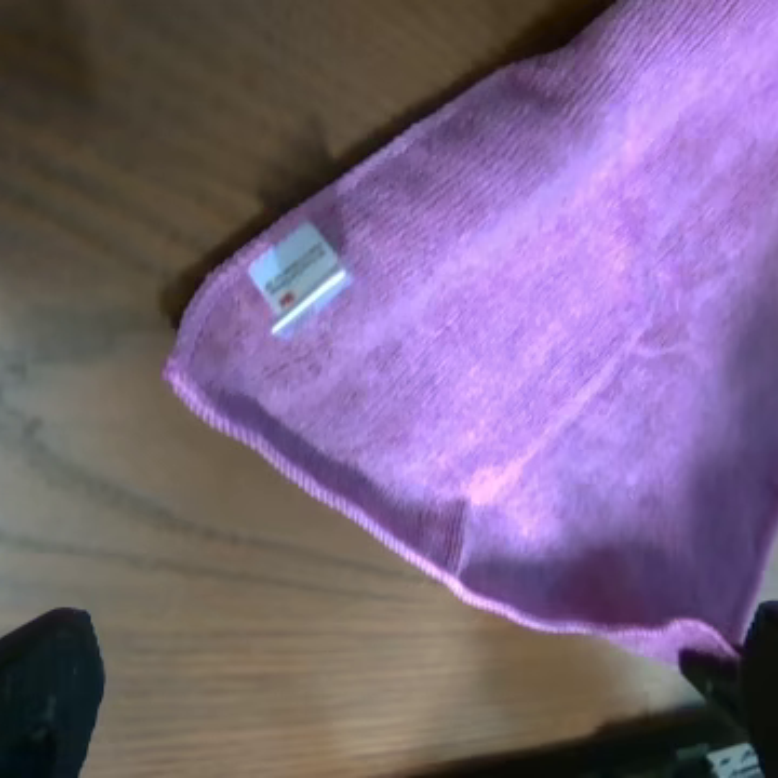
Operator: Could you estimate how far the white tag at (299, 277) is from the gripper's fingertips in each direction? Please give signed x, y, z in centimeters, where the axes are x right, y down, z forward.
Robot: (-2.8, -6.3, 8.8)
